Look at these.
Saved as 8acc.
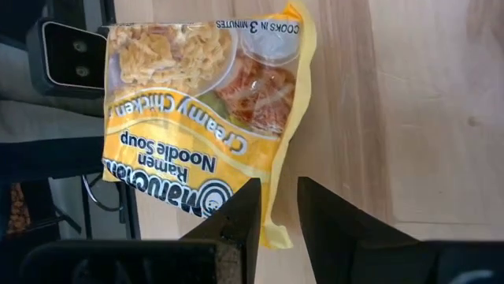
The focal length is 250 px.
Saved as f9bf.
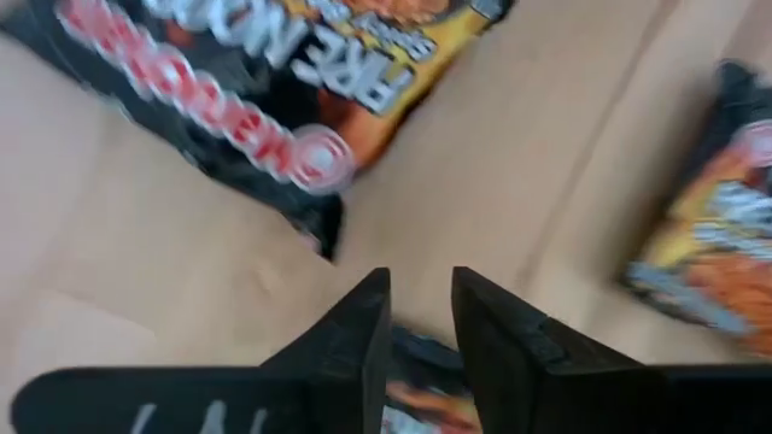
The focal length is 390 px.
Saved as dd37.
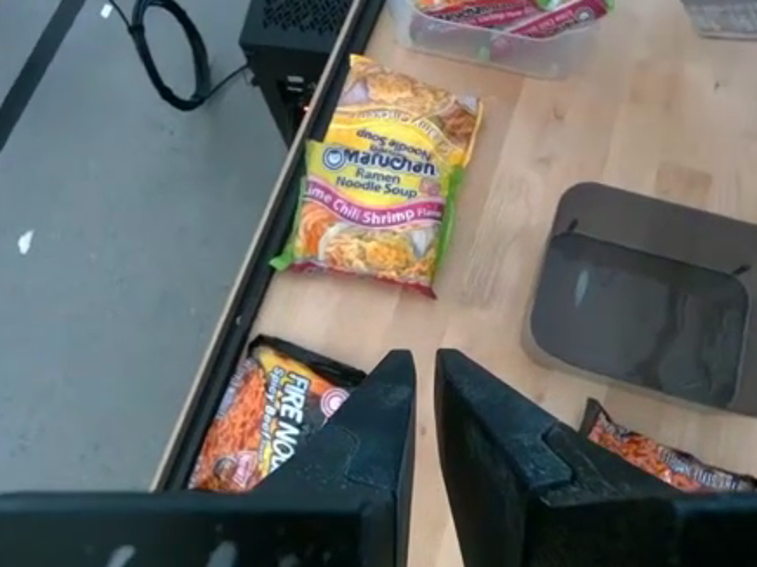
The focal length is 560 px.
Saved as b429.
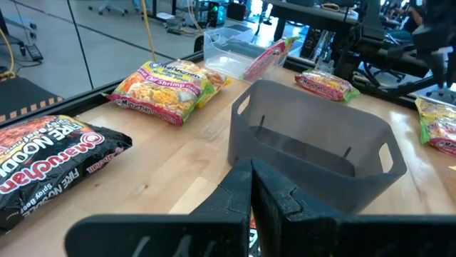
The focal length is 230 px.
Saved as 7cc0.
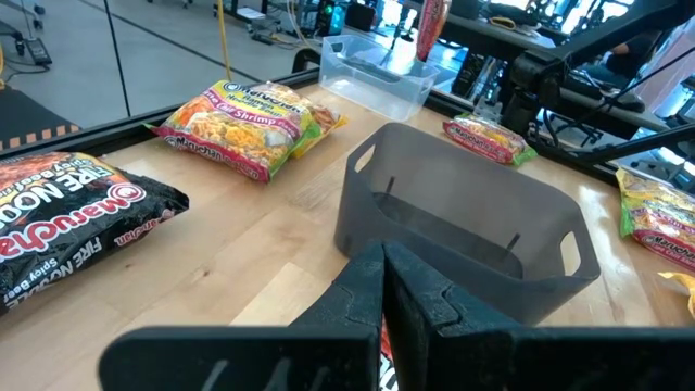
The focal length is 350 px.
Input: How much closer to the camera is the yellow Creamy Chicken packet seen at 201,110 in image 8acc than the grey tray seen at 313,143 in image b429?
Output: 9.9in
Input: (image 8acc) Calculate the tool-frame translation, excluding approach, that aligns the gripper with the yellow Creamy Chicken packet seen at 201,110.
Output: 1.5in to the left / 1.0in up
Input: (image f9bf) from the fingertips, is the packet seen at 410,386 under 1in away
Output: no
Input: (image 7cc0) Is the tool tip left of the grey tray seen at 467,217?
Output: yes
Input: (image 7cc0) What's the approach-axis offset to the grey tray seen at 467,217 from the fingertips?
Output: 10.1in
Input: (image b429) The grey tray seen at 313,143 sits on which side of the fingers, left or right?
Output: right
